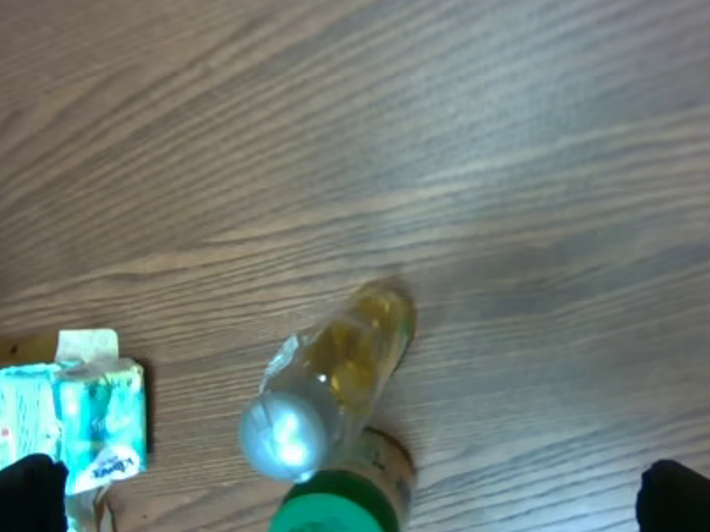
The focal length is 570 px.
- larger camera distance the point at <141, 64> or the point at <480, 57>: the point at <141, 64>
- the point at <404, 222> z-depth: 33.5 cm
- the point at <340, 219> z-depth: 34.4 cm
